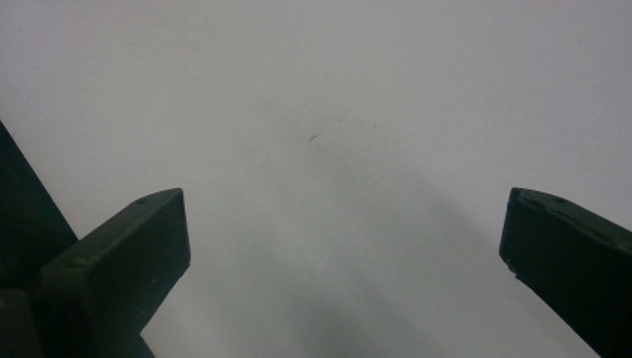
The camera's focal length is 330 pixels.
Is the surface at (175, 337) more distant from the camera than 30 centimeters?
no
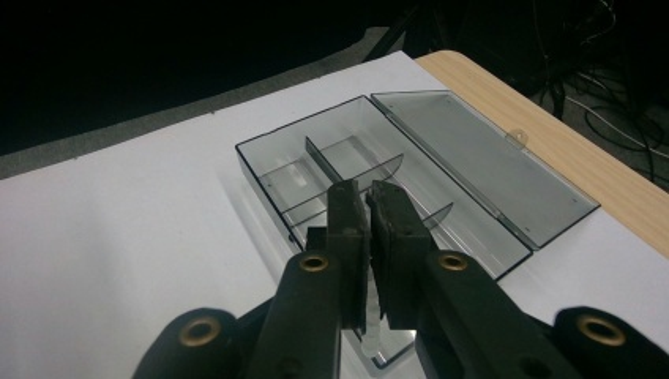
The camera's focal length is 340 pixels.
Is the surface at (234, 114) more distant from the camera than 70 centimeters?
no
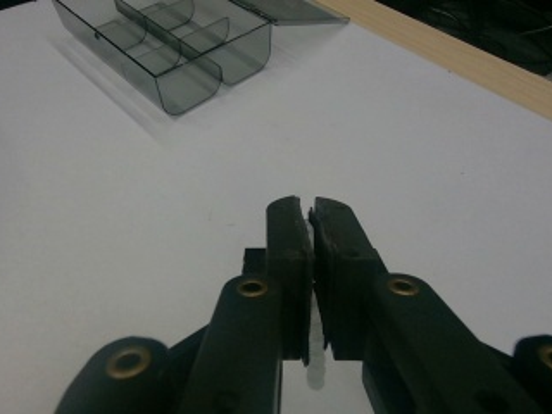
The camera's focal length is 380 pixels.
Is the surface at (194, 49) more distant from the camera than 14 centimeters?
yes
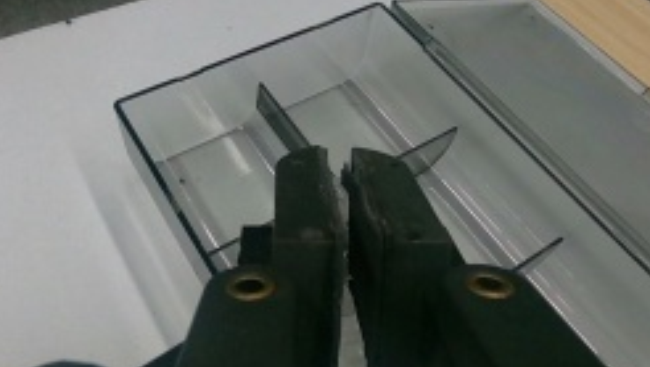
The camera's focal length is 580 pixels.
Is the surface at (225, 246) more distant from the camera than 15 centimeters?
yes
